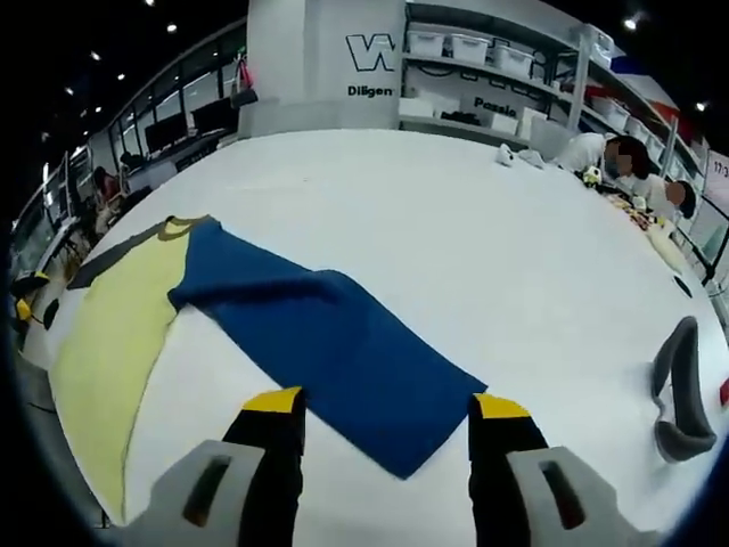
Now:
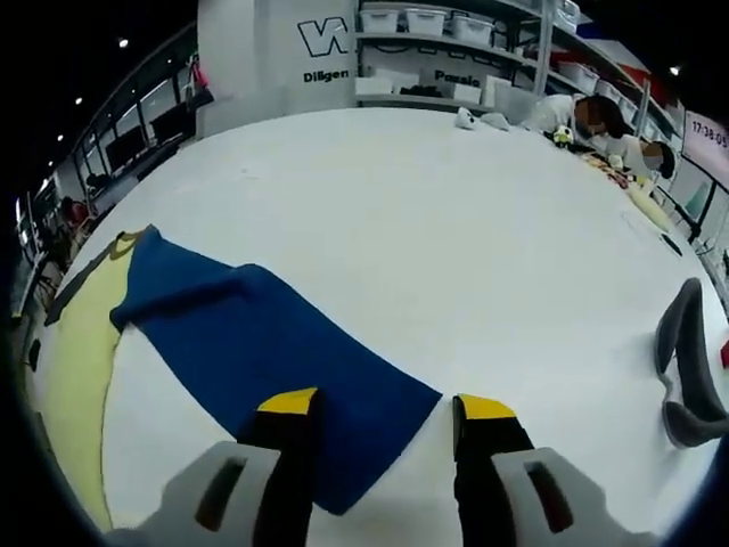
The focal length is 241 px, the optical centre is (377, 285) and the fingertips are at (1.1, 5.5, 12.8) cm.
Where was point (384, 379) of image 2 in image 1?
[444, 377]
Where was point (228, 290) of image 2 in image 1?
[305, 289]
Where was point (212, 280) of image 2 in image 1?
[286, 278]
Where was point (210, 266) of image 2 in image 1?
[282, 264]
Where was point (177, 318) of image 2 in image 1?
[246, 308]
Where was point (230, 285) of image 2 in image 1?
[308, 286]
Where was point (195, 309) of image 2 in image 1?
[270, 301]
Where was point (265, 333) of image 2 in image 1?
[345, 331]
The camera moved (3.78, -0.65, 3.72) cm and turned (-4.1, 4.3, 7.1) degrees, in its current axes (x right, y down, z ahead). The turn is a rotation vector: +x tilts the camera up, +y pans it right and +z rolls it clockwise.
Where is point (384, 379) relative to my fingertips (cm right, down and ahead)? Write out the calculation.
Match in image 1: (444, 377)
Lens distortion: too large to triangulate
Estimated depth ≈ 12.7 cm
Right of the camera ≈ 0.4 cm
Down from the camera ≈ 5.3 cm
From the fingertips = (right, down, depth) - fingertips = (0.4, 5.3, 12.7) - (1.1, 5.5, 12.8) = (-0.7, -0.2, -0.1) cm
Between the fingers? yes
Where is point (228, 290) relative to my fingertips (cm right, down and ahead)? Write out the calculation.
Match in image 1: (305, 289)
Lens distortion: too large to triangulate
Estimated depth ≈ 16.0 cm
Right of the camera ≈ -11.5 cm
Down from the camera ≈ 0.4 cm
From the fingertips = (right, down, depth) - fingertips = (-11.5, 0.4, 16.0) - (1.1, 5.5, 12.8) = (-12.6, -5.1, 3.2) cm
Between the fingers? no
